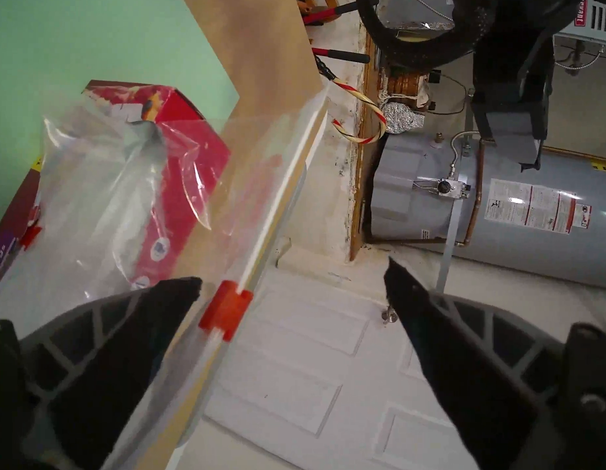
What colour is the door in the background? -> The door is white.
Depth of pixel <530, 268> from the viewer? A rough figure will do. -> About 1.5 meters.
Estimate the real-world distance between the point seen at <177, 136> and pixel <351, 155>. A rough figure will do. -> About 1.3 meters.
Which is nearest the camera out of pixel <355, 315> and the ziplock bag seen at <112, 197>? -> The ziplock bag seen at <112, 197>.
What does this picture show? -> A black two-fingered gripper is near a clear plastic zip bag on a work surface, with a white panelled door and a large grey tank in the background.
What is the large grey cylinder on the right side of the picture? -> A water heater tank
